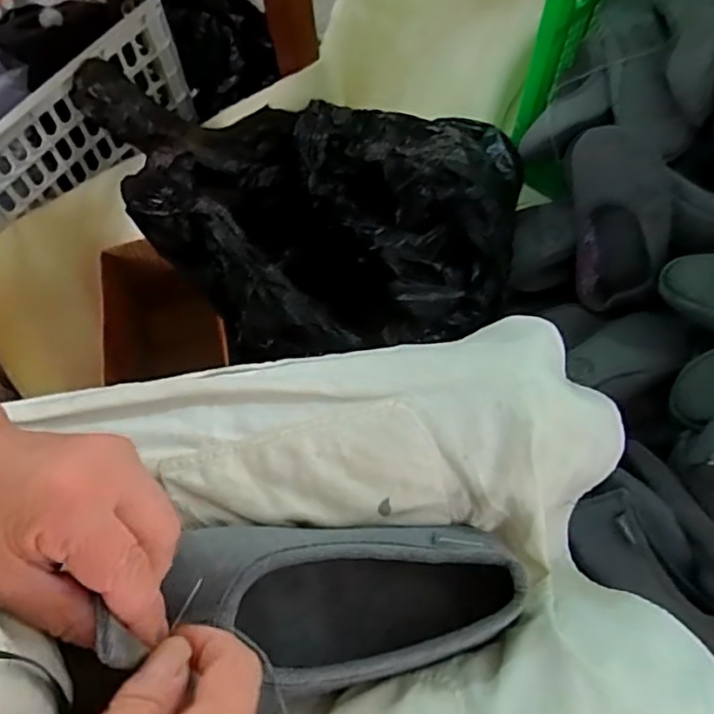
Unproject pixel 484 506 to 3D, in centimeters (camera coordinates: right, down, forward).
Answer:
(7.3, 8.6, 35.4)

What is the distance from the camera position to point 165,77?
90.1cm

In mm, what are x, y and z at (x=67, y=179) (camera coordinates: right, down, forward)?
(-397, -243, 845)

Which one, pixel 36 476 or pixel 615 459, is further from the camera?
pixel 615 459

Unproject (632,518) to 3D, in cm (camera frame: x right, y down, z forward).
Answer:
(25.5, 15.0, 57.0)

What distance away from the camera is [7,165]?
2.506ft

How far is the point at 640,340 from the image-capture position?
712 mm

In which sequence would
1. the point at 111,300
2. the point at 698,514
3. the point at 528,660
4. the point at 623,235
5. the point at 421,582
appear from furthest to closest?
the point at 111,300 > the point at 623,235 > the point at 698,514 > the point at 421,582 > the point at 528,660

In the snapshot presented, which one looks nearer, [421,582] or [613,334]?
[421,582]

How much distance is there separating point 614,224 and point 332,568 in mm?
554

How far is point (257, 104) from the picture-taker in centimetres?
80.0

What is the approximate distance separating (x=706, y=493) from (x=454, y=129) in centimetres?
52.3

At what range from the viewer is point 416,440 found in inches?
13.39

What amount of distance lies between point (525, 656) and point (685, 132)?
0.651 m

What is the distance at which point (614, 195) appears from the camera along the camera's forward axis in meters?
0.688

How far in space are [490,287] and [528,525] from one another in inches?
12.28

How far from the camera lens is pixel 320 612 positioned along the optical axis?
0.331 m

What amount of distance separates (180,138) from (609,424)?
642mm

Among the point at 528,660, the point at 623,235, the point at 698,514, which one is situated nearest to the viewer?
the point at 528,660

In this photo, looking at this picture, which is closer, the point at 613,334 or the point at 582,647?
the point at 582,647

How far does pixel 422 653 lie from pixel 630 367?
490 mm

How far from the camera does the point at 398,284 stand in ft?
1.996

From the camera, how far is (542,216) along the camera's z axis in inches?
30.68
